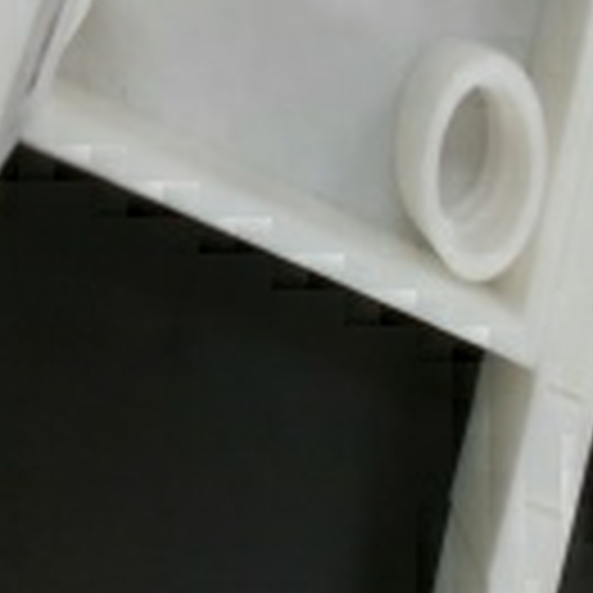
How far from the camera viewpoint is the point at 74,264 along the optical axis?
197 mm

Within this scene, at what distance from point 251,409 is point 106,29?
0.073 metres

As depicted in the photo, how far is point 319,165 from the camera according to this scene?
20.2 centimetres

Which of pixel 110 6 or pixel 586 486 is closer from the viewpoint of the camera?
pixel 110 6

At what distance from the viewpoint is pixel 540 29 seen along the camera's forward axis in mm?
201

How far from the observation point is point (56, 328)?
7.85 inches

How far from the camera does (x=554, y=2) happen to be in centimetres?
19.7

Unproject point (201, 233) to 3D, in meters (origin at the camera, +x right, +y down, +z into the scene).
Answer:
(-0.027, -0.010, 0.202)

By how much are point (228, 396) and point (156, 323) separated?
24 mm

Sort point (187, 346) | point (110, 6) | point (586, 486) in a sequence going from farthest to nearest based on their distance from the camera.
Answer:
point (586, 486), point (187, 346), point (110, 6)

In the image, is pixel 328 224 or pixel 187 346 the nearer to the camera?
pixel 328 224

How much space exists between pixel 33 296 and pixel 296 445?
0.258 ft

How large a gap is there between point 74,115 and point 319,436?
0.091m

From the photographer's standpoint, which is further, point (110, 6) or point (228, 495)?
point (228, 495)

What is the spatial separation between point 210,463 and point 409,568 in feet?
0.226

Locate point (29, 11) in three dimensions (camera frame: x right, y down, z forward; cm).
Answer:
(-3.7, -2.2, 10.0)

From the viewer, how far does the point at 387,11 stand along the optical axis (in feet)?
0.648

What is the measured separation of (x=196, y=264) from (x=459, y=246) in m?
0.073

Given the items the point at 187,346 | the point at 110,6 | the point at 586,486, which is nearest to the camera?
the point at 110,6

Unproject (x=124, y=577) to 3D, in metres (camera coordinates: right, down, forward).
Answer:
(-0.051, 0.047, 0.215)

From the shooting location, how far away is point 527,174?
0.185 m

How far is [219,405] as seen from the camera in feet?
0.694

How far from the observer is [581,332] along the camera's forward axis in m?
0.194
